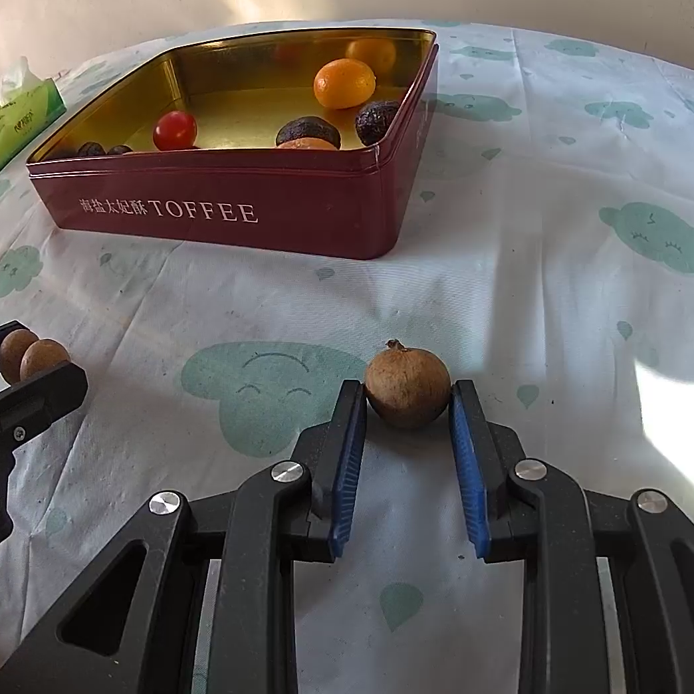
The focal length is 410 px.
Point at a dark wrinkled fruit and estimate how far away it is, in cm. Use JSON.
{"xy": [306, 127], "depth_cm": 18.4}
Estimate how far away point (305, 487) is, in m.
0.07
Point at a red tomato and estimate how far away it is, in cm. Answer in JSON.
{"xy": [177, 127], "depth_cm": 21.6}
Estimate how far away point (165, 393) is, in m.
0.13
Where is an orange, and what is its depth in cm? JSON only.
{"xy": [343, 82], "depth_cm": 23.9}
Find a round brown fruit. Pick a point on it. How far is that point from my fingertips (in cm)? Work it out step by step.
Where the fingertips would meet: pixel (409, 402), depth ≈ 12.9 cm
Round brown fruit: pixel (406, 383), depth ≈ 10.9 cm
Ahead = object depth - fingertip depth = 10.9 - 12.9 = -2.0 cm
Right of the fingertips ≈ -0.1 cm
Down from the fingertips ≈ -1.1 cm
Distance = sqrt(ahead^2 + right^2 + down^2) = sqrt((-2.0)^2 + (-0.1)^2 + (-1.1)^2) = 2.3 cm
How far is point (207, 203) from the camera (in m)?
0.16
